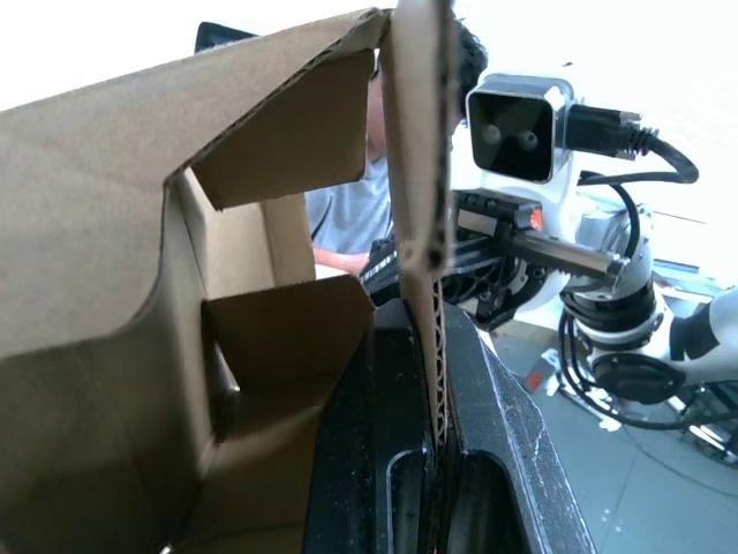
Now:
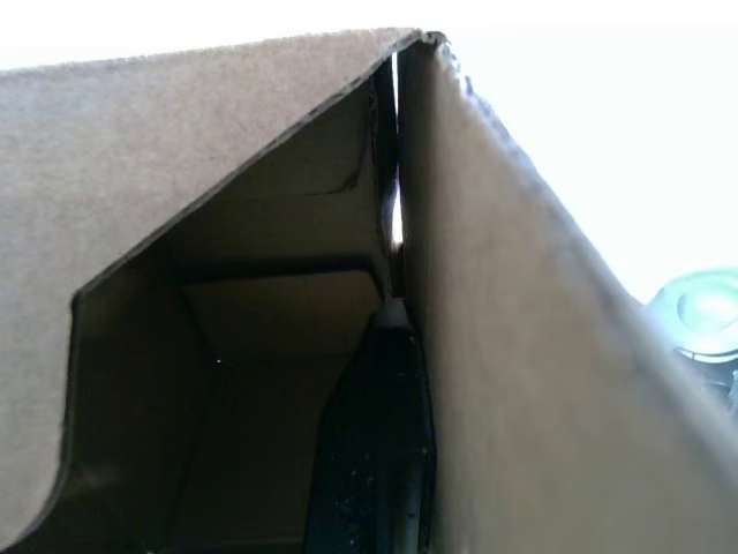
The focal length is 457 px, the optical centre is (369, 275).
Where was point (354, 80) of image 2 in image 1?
moved
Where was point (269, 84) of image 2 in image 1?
moved
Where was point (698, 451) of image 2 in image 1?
on the gripper
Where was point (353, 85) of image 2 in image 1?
moved
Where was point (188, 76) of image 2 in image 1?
moved
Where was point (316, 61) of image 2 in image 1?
moved
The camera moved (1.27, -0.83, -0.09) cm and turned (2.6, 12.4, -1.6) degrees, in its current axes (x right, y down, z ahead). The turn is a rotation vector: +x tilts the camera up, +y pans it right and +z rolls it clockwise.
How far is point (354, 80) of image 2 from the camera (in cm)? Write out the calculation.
Match in image 1: it moved, so can't triangulate
Depth by eye: about 5.1 cm
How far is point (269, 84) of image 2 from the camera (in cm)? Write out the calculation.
Match in image 1: it moved, so can't triangulate
Depth by eye: about 5.0 cm
